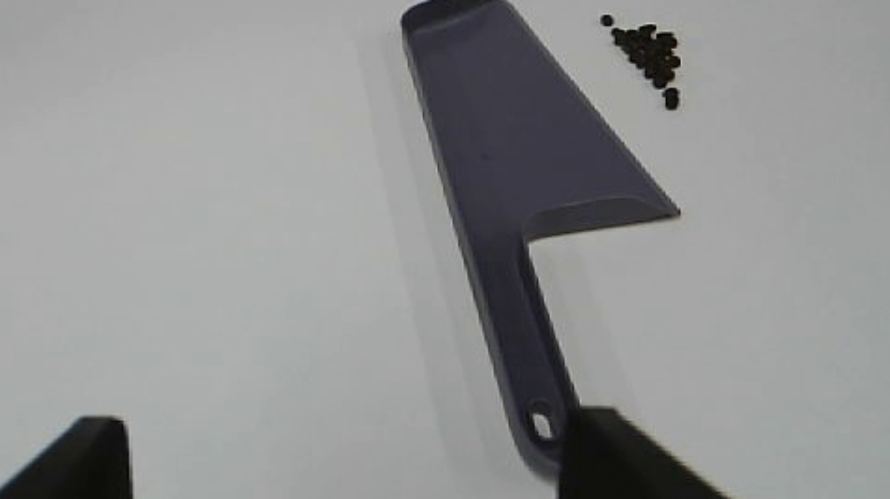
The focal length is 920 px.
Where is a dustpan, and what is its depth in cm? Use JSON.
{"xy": [520, 165], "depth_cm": 48.4}
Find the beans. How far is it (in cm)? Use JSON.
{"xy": [649, 53], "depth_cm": 53.1}
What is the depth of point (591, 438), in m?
0.107
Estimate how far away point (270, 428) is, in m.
0.398
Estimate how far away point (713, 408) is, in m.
0.389
